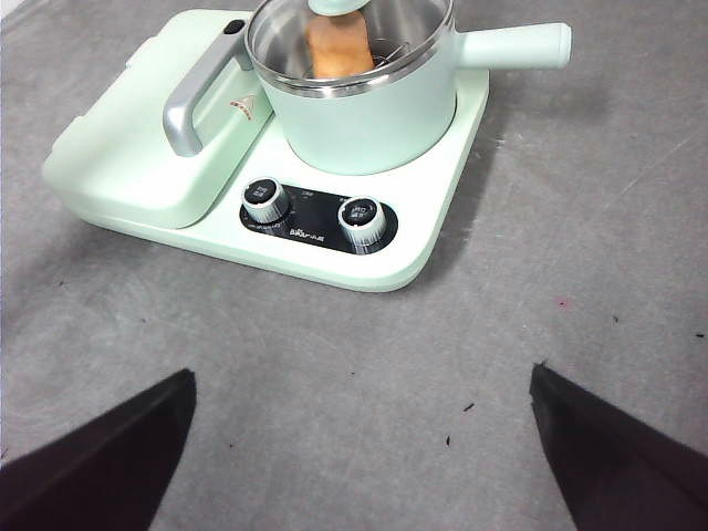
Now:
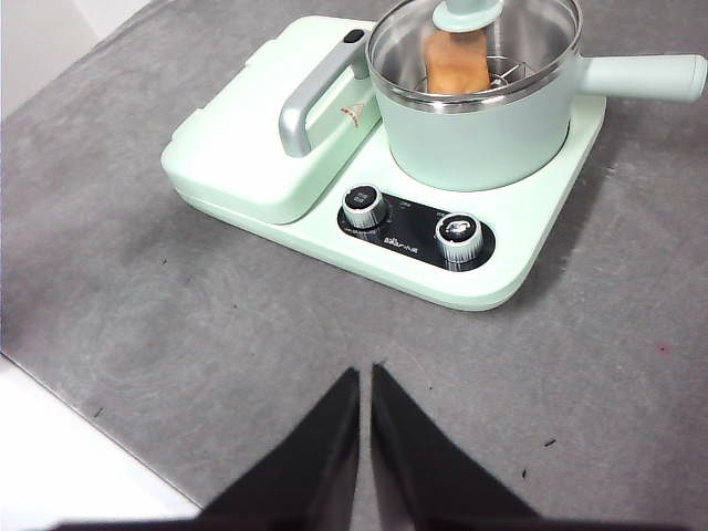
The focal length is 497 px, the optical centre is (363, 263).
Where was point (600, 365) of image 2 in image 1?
[507, 327]
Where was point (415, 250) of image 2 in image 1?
[321, 239]
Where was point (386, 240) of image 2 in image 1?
[292, 232]
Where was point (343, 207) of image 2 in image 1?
[244, 203]
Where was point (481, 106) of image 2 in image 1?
[367, 88]
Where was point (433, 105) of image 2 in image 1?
[320, 91]
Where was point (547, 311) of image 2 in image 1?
[455, 282]
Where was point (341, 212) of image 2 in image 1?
[242, 209]
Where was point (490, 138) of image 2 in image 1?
[380, 120]
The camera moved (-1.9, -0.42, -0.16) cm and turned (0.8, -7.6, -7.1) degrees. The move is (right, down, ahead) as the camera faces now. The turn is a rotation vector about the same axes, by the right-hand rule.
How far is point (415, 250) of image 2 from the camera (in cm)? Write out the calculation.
Same point in image 1: (321, 239)
Lens distortion: small
Without the rotation = (321, 239) rotated by (-0.8, 7.6, 7.1) degrees = (390, 245)
Parallax in x = 390 - 415 = -25 px
Pixels from centre = 390 - 363 = 27 px
Depth = (focal length * move right - pixels from centre * move ahead) / parallax = (497 * (-1.9) - 27 * (-0.16)) / (-25) = (-944.3 - (-4.32)) / (-25) = -939.98 / (-25) = 37.6 cm
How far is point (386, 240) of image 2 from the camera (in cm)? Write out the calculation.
Same point in image 1: (292, 232)
Lens distortion: small
Without the rotation = (292, 232) rotated by (-0.8, 7.6, 7.1) degrees = (362, 235)
Parallax in x = 362 - 386 = -24 px
Pixels from centre = 362 - 363 = -1 px
Depth = (focal length * move right - pixels from centre * move ahead) / parallax = (497 * (-1.9) - (-1) * (-0.16)) / (-24) = (-944.3 - 0.16) / (-24) = -944.46 / (-24) = 39.4 cm
